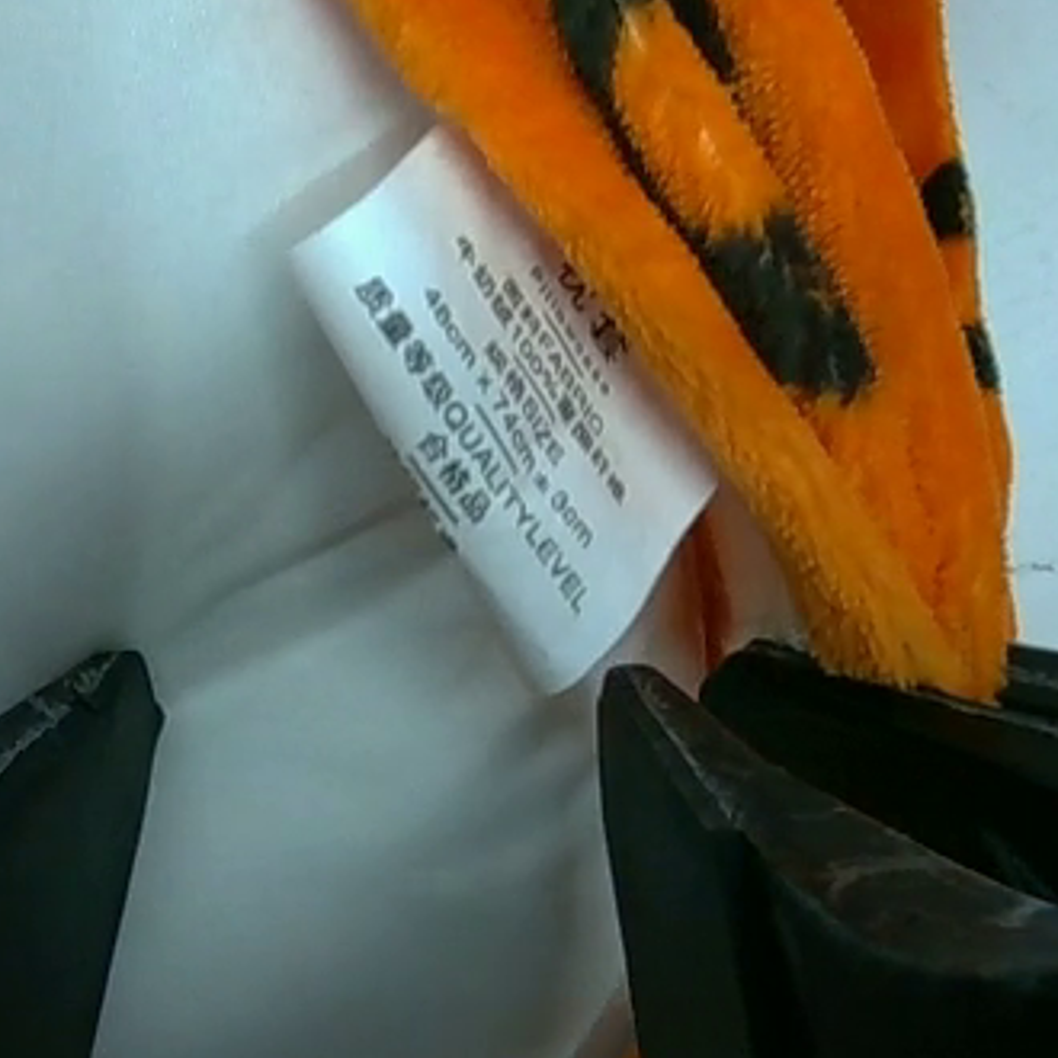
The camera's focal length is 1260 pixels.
wondering how long the small white printed tag is
Report lengths in centimetres. Roughly is fine. Tell me briefly.
I'd say 5 cm.
